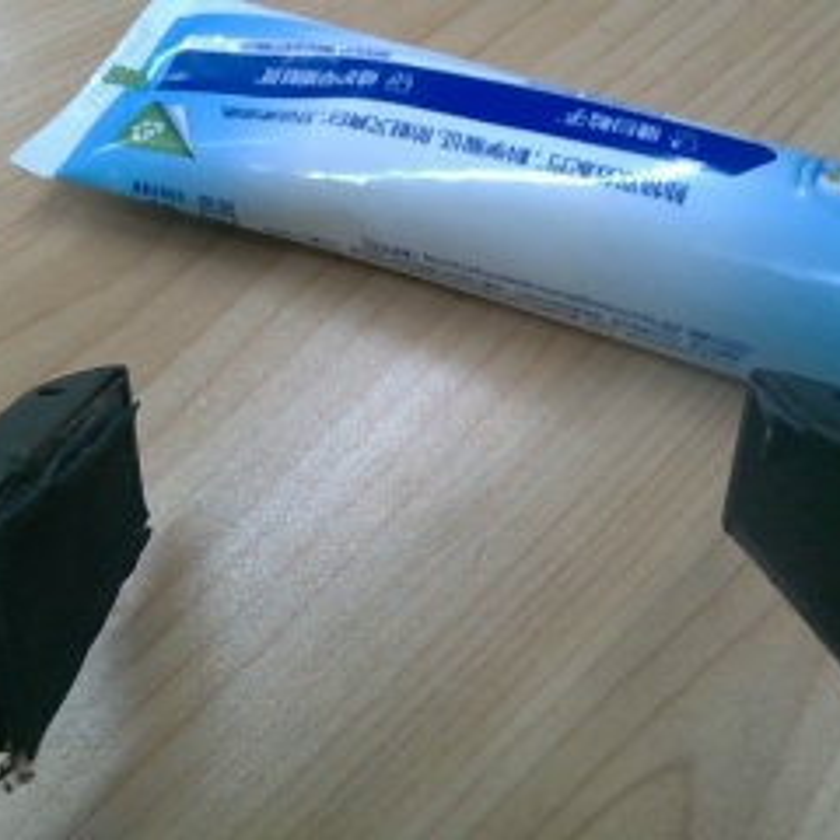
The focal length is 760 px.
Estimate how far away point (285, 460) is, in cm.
12.7
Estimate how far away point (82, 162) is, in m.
0.133
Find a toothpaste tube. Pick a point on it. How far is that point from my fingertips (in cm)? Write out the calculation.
Where the fingertips would meet: pixel (456, 433), depth ≈ 11.2 cm
Toothpaste tube: pixel (726, 250), depth ≈ 11.5 cm
Ahead = object depth - fingertip depth = 11.5 - 11.2 = 0.3 cm
Right of the fingertips ≈ 4.1 cm
Down from the fingertips ≈ -2.8 cm
Distance = √(ahead² + right² + down²) = √(0.3² + 4.1² + (-2.8)²) = 5.0 cm
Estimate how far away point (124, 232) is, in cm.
14.2
